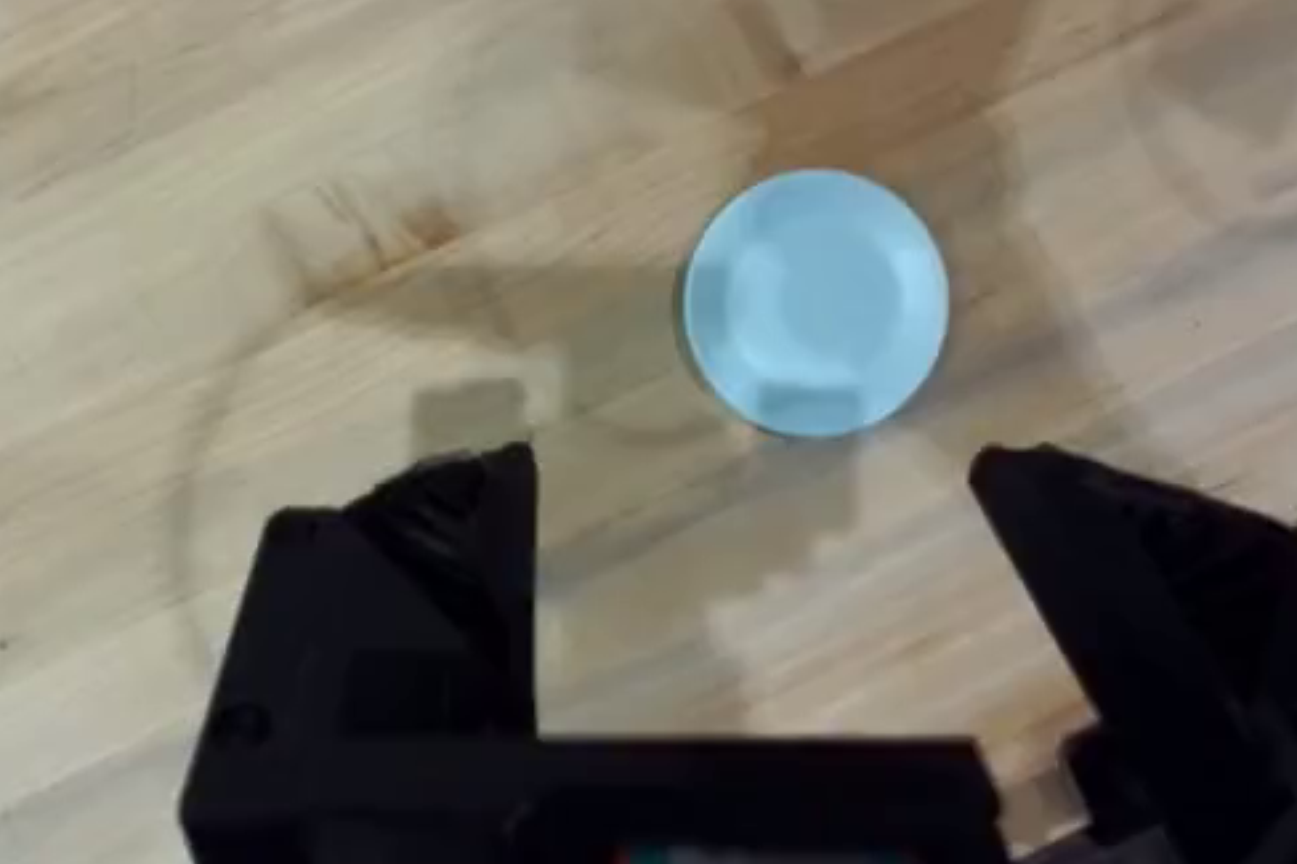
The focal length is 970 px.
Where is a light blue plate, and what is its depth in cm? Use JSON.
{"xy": [814, 293], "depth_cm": 41.9}
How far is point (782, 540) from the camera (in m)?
0.43
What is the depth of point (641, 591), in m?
0.42
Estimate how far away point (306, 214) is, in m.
0.41
